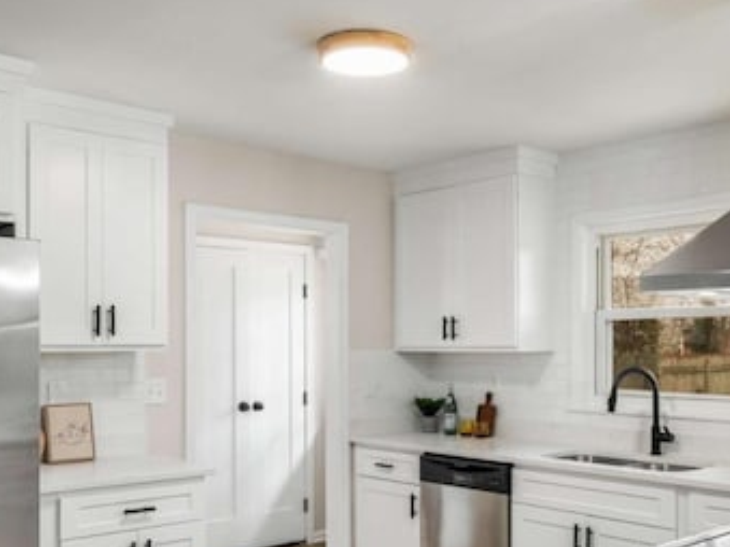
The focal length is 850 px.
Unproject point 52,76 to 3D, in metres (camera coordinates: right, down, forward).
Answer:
(-1.18, -0.74, 3.33)

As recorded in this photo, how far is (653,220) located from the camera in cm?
418

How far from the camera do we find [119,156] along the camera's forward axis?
3665mm

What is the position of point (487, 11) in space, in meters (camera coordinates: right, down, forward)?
(0.38, -0.80, 2.70)

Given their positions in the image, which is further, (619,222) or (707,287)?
(619,222)

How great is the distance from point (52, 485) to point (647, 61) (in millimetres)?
2621

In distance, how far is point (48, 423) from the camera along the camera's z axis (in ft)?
11.6

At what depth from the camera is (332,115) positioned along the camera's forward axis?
12.7 ft

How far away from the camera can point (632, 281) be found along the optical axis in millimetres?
4361

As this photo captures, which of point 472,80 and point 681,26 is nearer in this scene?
point 681,26

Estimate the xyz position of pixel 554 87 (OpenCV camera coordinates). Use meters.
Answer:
(0.75, -0.73, 3.44)

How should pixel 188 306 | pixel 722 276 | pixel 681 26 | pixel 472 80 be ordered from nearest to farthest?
pixel 722 276
pixel 681 26
pixel 472 80
pixel 188 306

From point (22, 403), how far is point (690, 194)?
3.02 m

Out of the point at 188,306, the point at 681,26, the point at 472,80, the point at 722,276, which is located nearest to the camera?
the point at 722,276

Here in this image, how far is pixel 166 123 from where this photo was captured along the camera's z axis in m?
3.83

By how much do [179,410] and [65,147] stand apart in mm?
1342

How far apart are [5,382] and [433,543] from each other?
229 cm

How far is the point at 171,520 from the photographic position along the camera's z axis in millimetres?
3314

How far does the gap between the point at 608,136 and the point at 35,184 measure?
2624mm

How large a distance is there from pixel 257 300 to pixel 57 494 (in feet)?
9.34

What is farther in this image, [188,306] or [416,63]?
[188,306]

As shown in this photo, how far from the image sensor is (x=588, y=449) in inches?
168

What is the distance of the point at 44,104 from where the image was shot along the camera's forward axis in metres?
3.48
